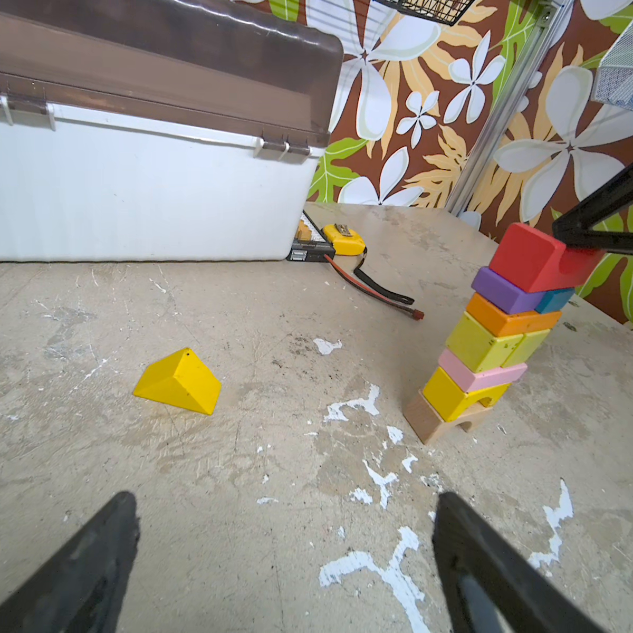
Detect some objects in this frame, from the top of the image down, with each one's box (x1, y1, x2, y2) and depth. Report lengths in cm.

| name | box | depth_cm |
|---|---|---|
| yellow tape measure | [323, 224, 366, 256] | 49.0 |
| purple block | [472, 267, 545, 314] | 21.9 |
| blue block | [535, 288, 575, 314] | 22.5 |
| orange block | [466, 293, 562, 337] | 22.3 |
| yellow rectangular block | [446, 312, 525, 373] | 23.6 |
| yellow rectangular block | [502, 329, 551, 367] | 24.7 |
| yellow triangular block | [133, 348, 222, 415] | 24.0 |
| pink block | [438, 349, 528, 394] | 24.5 |
| yellow rectangular block | [423, 367, 510, 422] | 26.1 |

